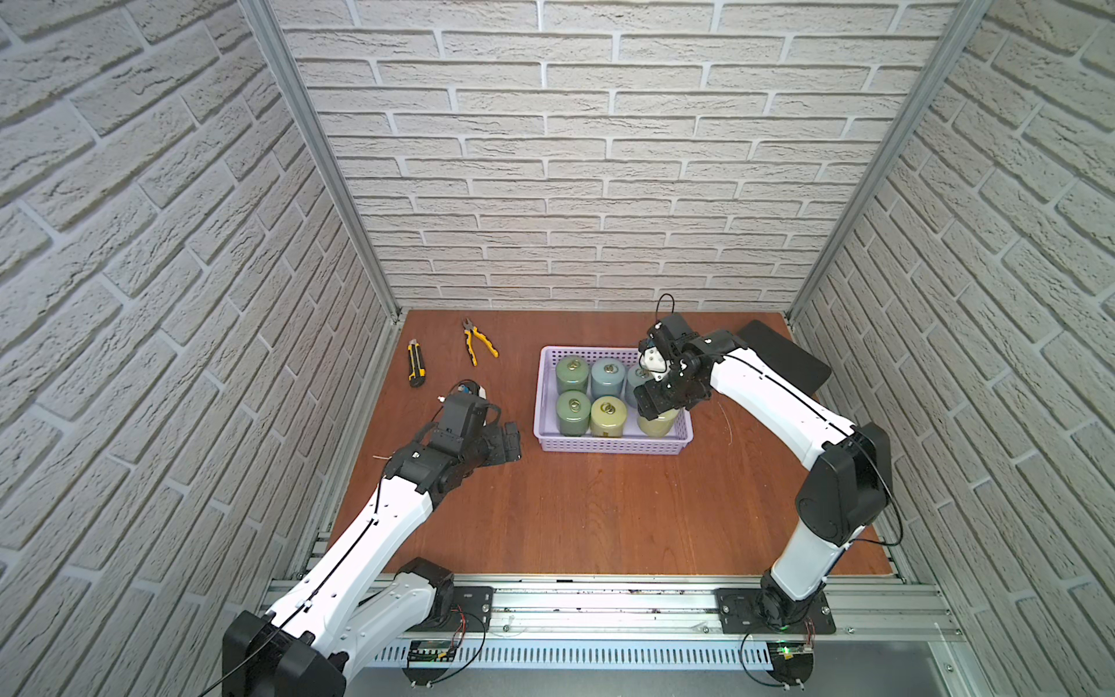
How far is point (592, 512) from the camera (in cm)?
87.1
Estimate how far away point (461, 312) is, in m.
1.23
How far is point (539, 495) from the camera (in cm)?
89.3
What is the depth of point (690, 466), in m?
0.94
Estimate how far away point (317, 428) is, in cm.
91.3
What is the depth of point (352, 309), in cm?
105.1
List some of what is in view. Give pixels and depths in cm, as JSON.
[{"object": "yellow black pliers", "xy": [470, 330], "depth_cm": 116.4}, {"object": "yellow black utility knife", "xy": [417, 374], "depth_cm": 106.8}]
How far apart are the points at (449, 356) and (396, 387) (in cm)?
15.2
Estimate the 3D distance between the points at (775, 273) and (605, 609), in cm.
93.9
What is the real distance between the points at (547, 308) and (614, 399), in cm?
43.1
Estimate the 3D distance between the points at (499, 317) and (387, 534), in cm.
81.0
